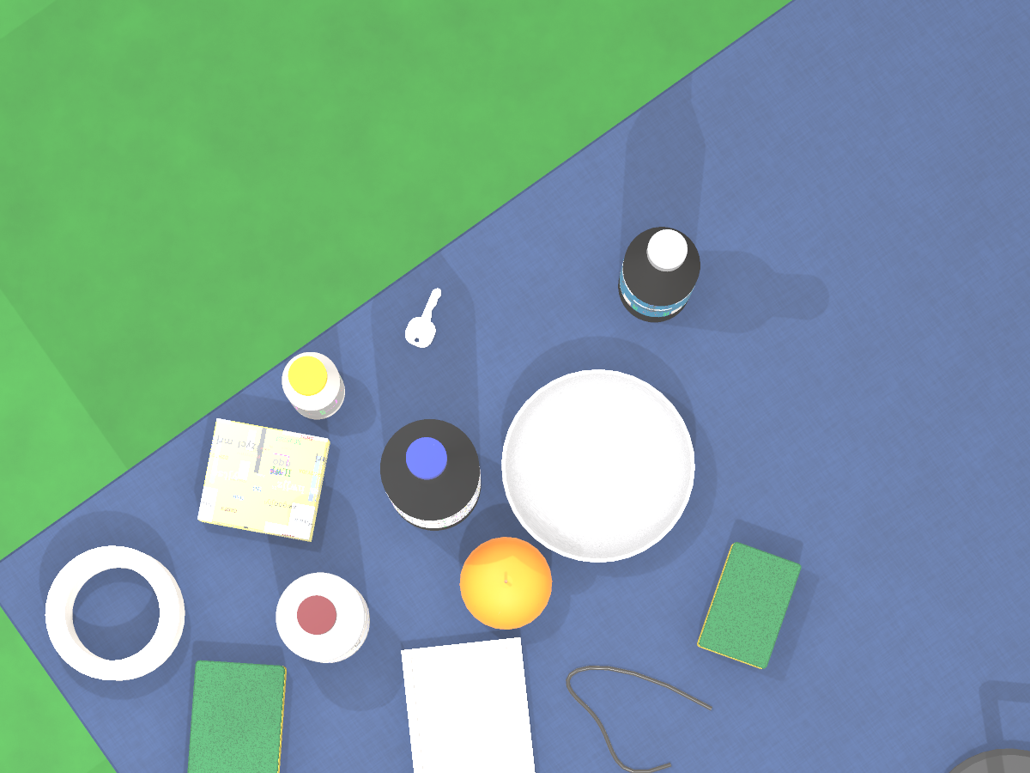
I'd like the distance from the camera to pixel (541, 333). (Unit: feet) Digits only.
Answer: 9.3
Pixel (469, 157) and the box seen at (263, 479): distance? (Unit: feet) Digits only.
Answer: 3.3
Between the key seen at (423, 324) and the bowl seen at (597, 465), how far is it? (Unit: feet) Digits only.
Answer: 0.6
